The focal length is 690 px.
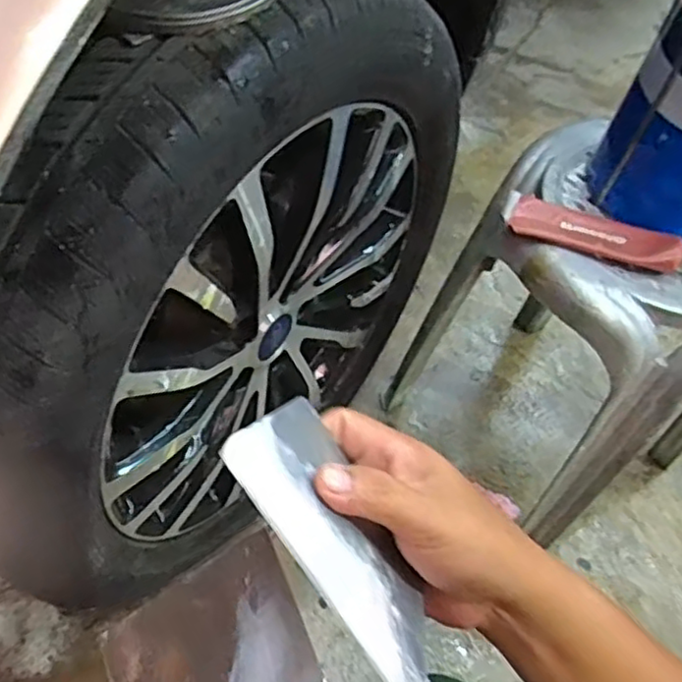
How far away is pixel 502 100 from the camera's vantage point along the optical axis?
155.4cm

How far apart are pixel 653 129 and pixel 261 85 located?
1.267 ft

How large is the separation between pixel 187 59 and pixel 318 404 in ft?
1.795

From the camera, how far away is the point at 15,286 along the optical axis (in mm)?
409

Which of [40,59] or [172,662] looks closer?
[40,59]

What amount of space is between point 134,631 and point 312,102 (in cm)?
37.5

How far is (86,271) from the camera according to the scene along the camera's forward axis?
0.406 metres

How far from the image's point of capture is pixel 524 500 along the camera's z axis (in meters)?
1.023

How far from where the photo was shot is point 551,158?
2.518 ft

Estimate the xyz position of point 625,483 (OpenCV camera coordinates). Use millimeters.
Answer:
(421, 218, 1069)

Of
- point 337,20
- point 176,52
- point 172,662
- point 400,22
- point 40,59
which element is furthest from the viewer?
point 400,22

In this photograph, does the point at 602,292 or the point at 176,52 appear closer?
the point at 176,52

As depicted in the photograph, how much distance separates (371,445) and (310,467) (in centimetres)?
5.1

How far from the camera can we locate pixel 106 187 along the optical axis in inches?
15.95

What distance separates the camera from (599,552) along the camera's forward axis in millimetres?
990

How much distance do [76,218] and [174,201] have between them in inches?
2.40

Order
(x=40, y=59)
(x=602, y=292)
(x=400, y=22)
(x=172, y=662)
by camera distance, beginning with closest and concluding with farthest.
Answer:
(x=40, y=59) → (x=172, y=662) → (x=400, y=22) → (x=602, y=292)

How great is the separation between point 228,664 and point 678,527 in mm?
917

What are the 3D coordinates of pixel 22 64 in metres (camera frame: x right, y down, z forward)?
(-0.115, -0.099, 0.244)

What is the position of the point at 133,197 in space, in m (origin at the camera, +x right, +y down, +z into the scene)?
(-0.125, -0.085, 0.408)

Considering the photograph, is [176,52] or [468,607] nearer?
[468,607]

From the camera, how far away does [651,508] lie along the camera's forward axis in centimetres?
104.7

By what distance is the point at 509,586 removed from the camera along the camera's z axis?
1.091 feet
